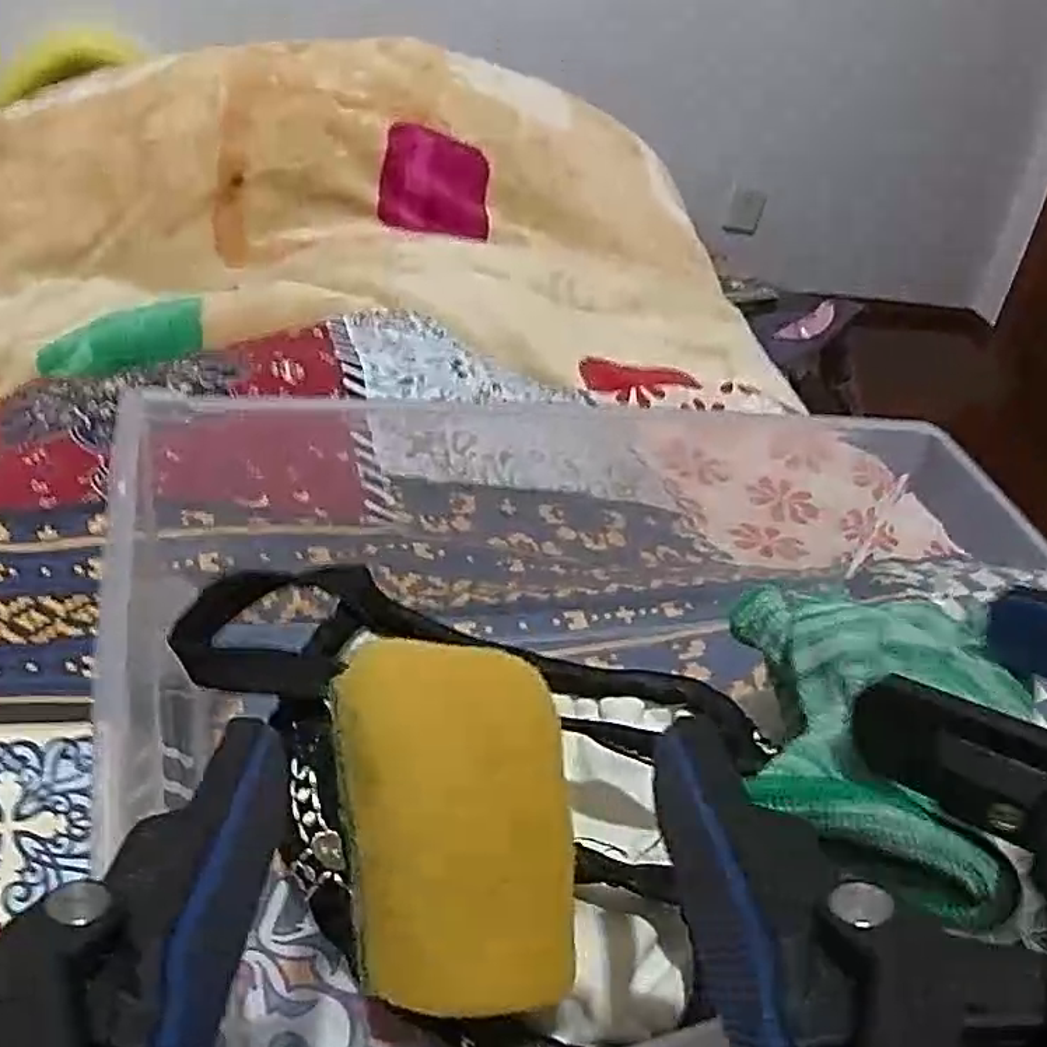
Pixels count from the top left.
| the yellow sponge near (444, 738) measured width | 38 mm |
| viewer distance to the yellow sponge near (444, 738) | 133 mm |
